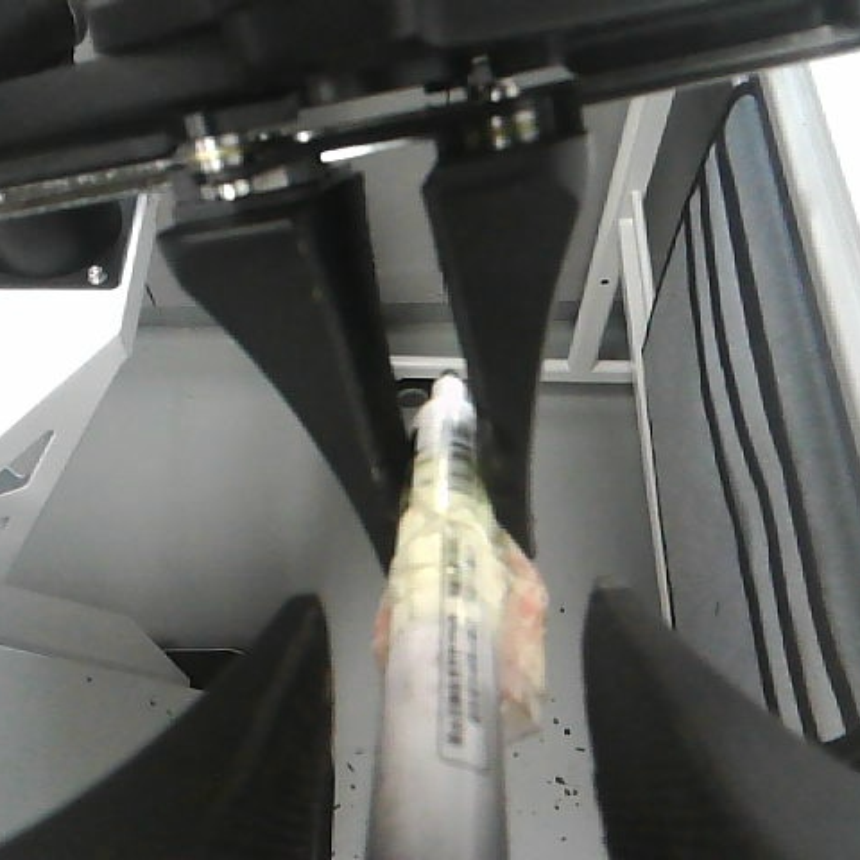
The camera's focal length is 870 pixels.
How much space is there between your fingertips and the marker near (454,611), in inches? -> 0.5 in
